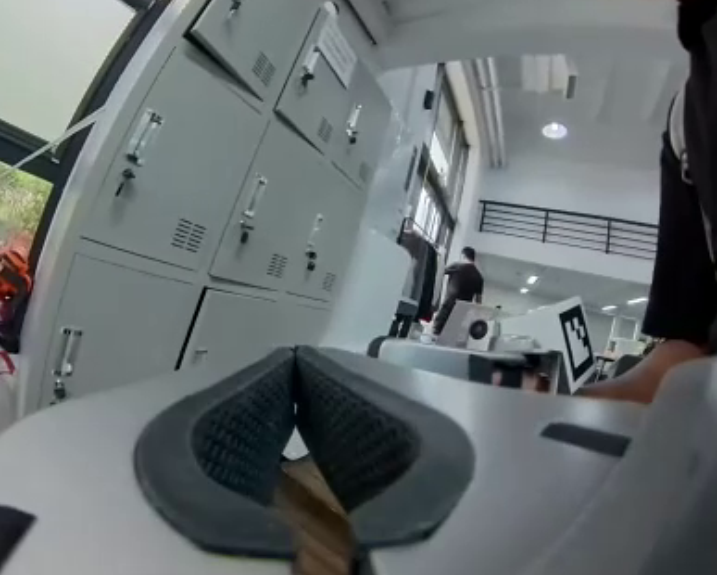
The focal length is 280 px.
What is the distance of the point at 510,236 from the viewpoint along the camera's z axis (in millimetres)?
6217

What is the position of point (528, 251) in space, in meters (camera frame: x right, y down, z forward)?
(3.871, -0.653, 6.098)

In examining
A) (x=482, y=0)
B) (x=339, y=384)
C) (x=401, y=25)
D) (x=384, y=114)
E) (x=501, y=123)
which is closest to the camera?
(x=339, y=384)

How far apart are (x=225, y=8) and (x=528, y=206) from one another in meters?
7.017

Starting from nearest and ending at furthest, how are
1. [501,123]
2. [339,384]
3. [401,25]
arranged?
[339,384]
[401,25]
[501,123]

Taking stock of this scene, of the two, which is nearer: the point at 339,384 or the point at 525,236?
the point at 339,384

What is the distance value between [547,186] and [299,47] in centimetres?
687.1

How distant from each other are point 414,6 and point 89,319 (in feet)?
7.948

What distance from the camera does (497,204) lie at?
6.232 metres

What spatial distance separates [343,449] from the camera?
93 millimetres

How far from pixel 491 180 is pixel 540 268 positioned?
88.67 inches

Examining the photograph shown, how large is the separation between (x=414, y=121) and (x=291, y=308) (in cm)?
241.1

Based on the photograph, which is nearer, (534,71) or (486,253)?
(534,71)

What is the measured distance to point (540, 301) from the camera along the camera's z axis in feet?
20.366

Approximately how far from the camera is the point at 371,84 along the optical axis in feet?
3.040

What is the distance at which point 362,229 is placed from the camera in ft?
3.721

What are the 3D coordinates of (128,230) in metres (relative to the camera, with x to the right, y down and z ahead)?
(-0.424, -0.086, 0.403)

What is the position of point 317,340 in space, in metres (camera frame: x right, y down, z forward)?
(-0.152, 0.207, 1.094)

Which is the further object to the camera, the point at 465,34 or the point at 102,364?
the point at 465,34

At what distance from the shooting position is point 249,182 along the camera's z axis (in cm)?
60.2

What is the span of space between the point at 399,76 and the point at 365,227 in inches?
72.54

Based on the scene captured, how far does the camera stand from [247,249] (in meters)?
0.662

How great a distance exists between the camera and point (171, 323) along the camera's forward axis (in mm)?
544
